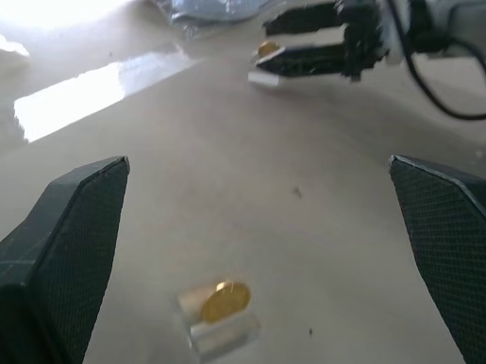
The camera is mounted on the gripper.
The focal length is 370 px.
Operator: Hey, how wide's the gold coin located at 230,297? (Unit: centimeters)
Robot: Looks like 1.6 cm.
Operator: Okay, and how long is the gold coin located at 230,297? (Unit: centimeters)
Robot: That's around 2.6 cm.
